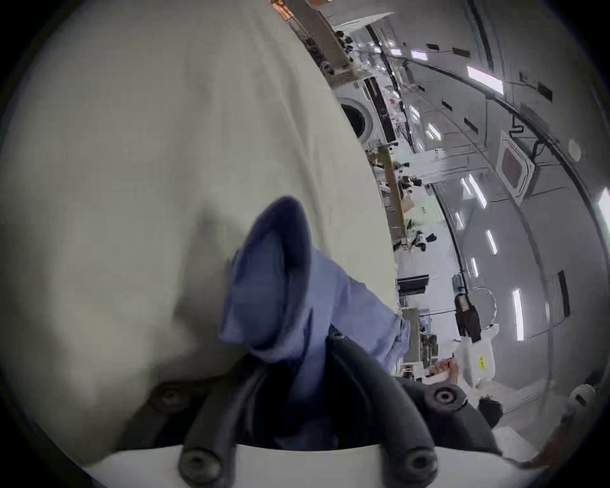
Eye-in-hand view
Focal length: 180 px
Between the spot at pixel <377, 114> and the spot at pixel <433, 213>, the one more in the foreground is the spot at pixel <377, 114>.
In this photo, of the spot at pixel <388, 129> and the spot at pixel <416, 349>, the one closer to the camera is the spot at pixel <388, 129>.
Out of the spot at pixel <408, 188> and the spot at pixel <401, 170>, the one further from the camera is the spot at pixel <401, 170>.
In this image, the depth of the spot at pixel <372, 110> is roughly 1.0 m.
